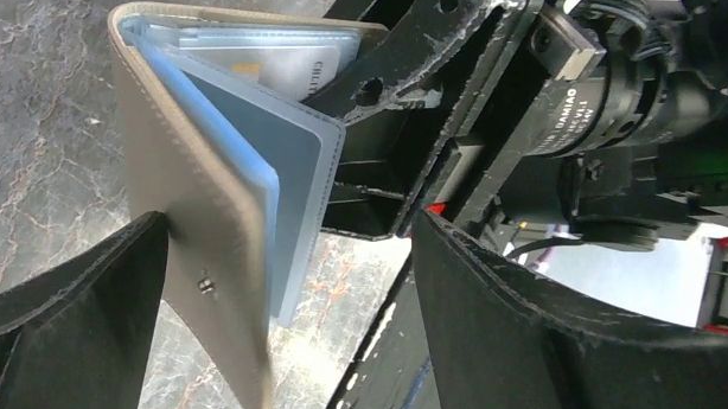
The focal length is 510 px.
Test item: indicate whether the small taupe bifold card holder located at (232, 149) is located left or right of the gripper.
left
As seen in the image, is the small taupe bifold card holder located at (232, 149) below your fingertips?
no
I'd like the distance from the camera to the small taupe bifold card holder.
105 mm
